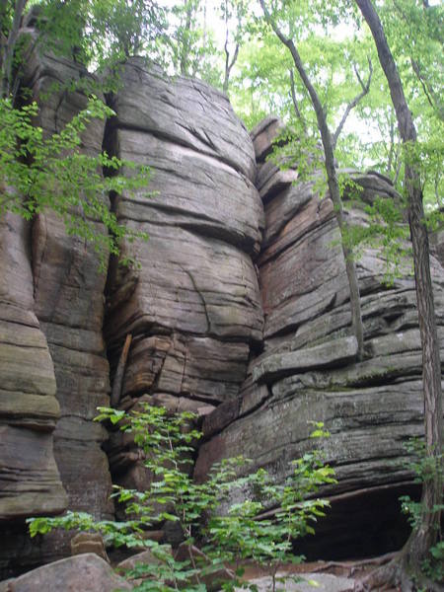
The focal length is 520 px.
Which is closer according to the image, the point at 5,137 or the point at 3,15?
the point at 5,137

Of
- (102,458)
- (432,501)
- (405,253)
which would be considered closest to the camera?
(432,501)

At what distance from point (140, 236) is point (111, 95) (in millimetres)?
6602

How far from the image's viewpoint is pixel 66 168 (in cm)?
1105

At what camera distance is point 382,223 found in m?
15.5

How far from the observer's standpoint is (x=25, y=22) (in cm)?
1677

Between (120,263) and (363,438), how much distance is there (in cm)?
739

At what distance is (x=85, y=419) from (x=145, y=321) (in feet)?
8.78

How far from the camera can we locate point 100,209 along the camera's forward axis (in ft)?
39.3

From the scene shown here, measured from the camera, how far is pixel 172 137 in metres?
16.1

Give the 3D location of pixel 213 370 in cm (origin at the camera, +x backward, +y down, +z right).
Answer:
(-1319, 189, -21)

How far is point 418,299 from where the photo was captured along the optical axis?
28.9 ft

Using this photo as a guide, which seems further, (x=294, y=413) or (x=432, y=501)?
(x=294, y=413)

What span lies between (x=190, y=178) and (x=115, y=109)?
3334 mm

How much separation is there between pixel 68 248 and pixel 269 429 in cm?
672

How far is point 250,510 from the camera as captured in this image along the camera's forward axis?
5102 mm

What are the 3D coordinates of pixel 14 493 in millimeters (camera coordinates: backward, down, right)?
(-8859, 3366, -3533)

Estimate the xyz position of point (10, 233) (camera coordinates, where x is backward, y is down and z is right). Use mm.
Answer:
(-12164, -1463, -4944)

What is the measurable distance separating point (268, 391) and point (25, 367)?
5003mm

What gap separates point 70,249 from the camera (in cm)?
1312

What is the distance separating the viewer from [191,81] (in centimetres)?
1873

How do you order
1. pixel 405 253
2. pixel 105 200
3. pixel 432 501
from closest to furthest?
pixel 432 501 → pixel 405 253 → pixel 105 200

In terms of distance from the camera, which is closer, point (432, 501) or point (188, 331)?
point (432, 501)
